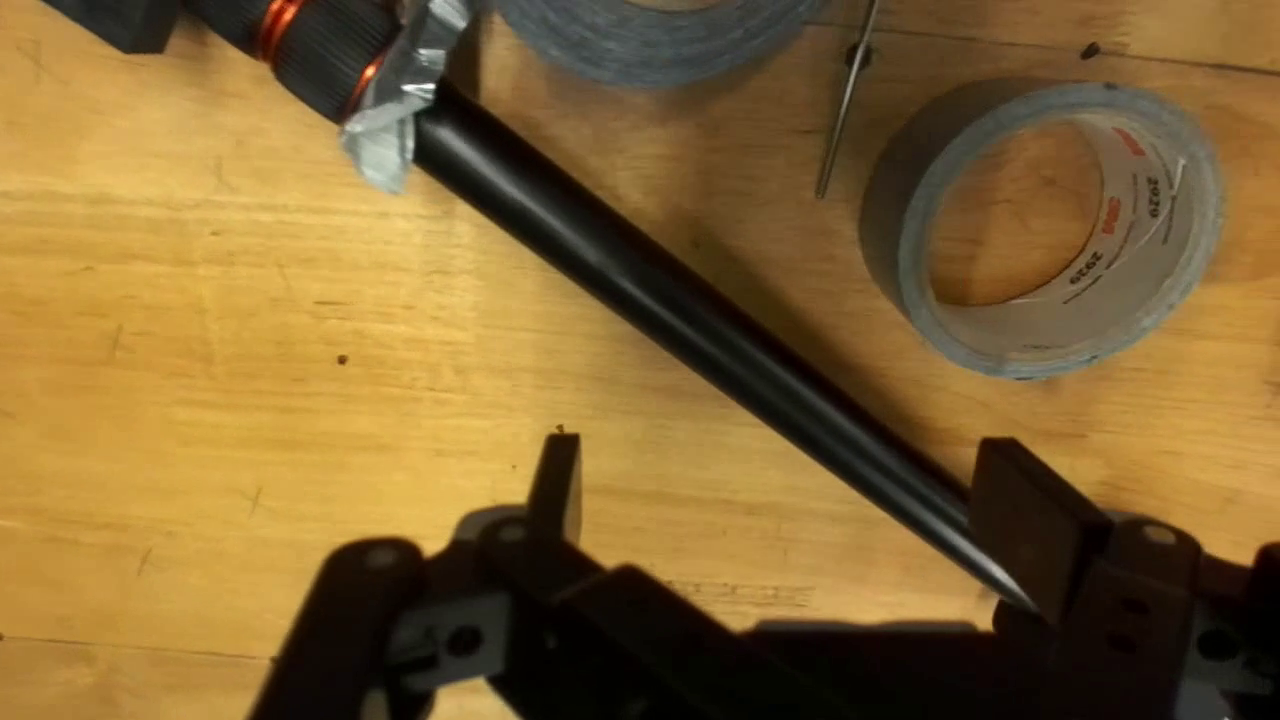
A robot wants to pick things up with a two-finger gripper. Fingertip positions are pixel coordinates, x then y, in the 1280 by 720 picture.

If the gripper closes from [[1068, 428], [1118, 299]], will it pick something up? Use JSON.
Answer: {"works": false, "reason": "finger_hits_object"}

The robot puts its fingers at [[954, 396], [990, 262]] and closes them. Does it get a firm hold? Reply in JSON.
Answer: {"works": true}

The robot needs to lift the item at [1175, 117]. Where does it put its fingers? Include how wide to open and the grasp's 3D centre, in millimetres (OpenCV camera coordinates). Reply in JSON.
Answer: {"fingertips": [[924, 364], [975, 284]], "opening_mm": 33, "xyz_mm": [111, -14, 266]}

